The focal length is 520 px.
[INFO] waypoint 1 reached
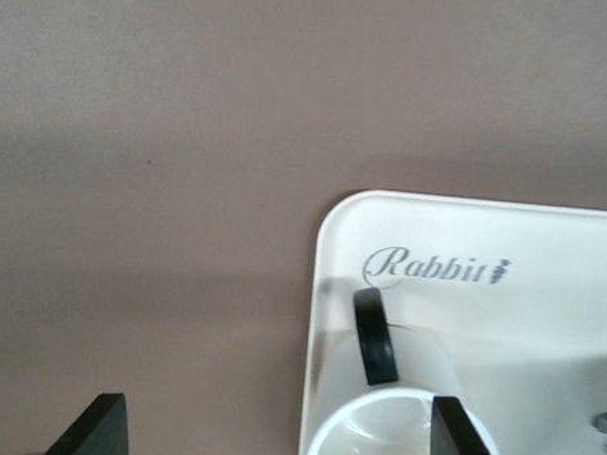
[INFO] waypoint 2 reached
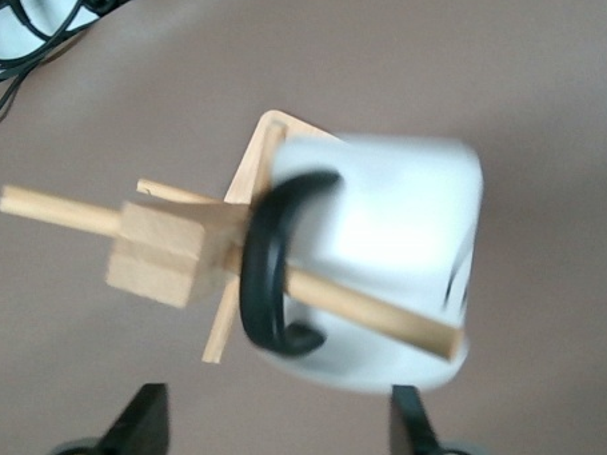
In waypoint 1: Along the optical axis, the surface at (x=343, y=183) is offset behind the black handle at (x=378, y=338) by 0.057 m.
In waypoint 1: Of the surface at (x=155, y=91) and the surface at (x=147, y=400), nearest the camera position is the surface at (x=155, y=91).
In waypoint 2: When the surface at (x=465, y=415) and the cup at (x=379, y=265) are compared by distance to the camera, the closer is the cup at (x=379, y=265).
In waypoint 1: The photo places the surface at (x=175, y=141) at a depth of 0.309 m.
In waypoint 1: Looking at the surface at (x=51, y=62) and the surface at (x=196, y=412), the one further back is the surface at (x=196, y=412).
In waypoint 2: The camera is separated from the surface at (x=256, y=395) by 0.497 m.
